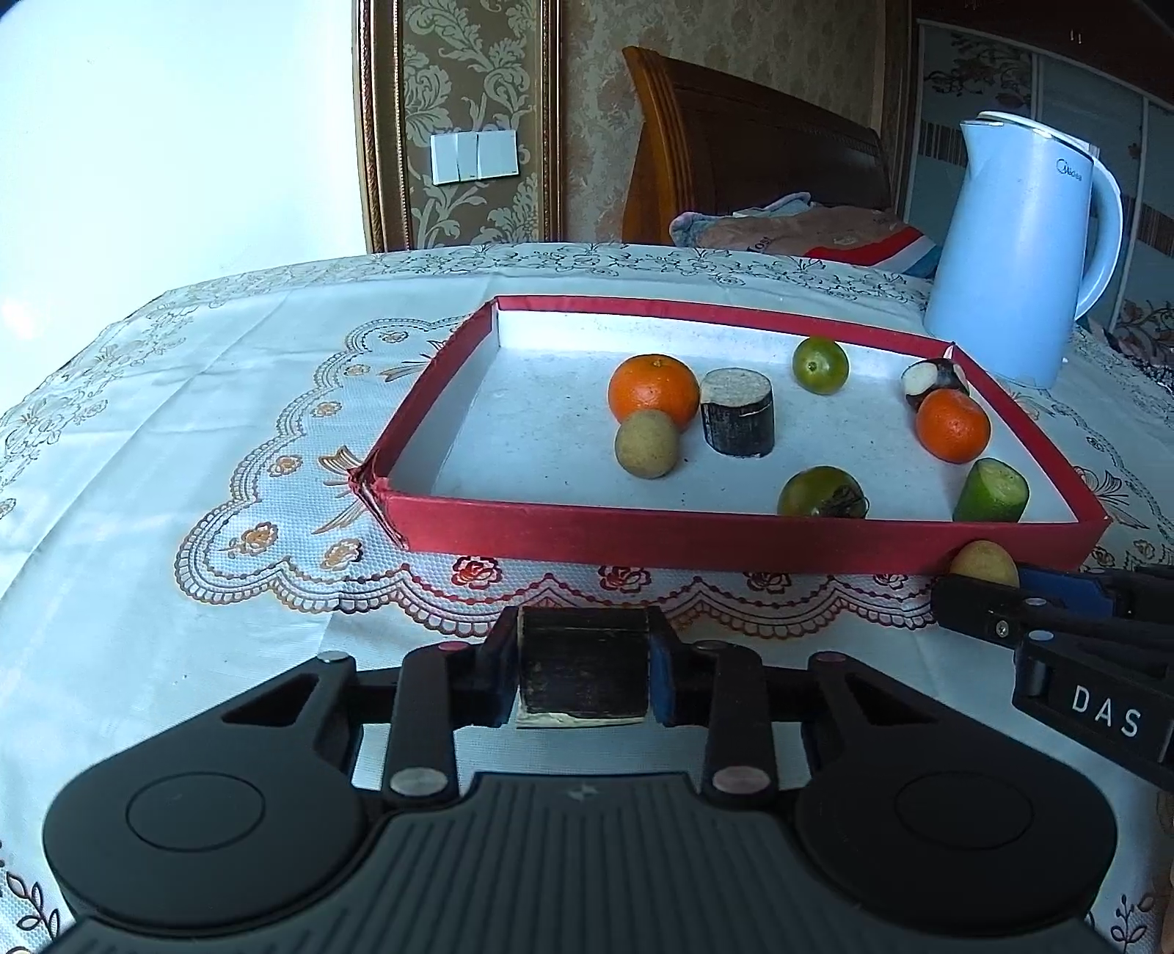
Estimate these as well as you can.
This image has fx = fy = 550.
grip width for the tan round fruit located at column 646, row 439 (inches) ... 1.0
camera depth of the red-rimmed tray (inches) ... 9.7
